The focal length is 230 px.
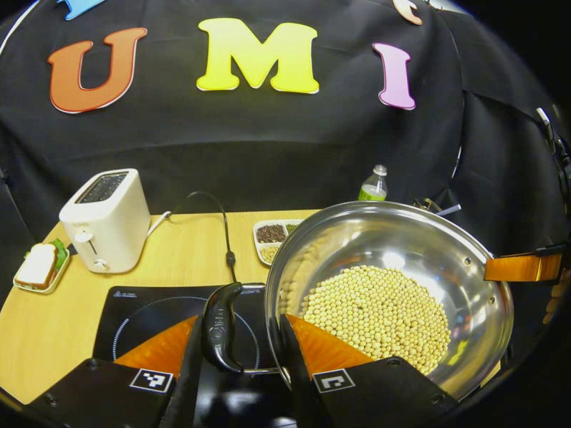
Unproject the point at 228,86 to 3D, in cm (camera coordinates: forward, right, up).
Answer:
(48.0, -12.7, 36.5)

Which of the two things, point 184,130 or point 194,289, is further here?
point 184,130

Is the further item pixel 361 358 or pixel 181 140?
pixel 181 140

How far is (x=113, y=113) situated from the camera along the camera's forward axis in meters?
0.399

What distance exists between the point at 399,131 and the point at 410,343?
73.4 cm

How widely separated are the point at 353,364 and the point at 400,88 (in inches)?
32.39

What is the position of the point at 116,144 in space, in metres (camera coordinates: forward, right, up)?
(0.446, -0.425, 0.213)

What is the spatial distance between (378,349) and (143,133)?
65.2 centimetres

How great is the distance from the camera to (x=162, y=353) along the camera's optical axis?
8.0cm

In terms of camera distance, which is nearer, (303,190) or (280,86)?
(280,86)

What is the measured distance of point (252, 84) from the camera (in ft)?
1.620

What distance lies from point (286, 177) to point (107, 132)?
0.527 m

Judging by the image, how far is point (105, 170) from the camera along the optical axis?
18.35 inches

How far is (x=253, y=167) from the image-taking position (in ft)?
2.011

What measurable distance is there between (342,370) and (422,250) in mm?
237

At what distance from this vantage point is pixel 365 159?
0.711 m

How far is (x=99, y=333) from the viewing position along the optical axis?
0.184 m

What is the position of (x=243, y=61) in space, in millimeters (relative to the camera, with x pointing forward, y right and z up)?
(451, -87, 441)

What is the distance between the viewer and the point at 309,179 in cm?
69.4

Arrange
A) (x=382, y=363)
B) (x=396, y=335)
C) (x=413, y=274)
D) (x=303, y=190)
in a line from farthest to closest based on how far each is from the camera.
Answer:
1. (x=303, y=190)
2. (x=413, y=274)
3. (x=396, y=335)
4. (x=382, y=363)

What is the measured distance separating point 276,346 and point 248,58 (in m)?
0.639

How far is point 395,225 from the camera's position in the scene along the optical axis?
25.8 cm

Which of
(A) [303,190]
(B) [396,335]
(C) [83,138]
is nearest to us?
(B) [396,335]
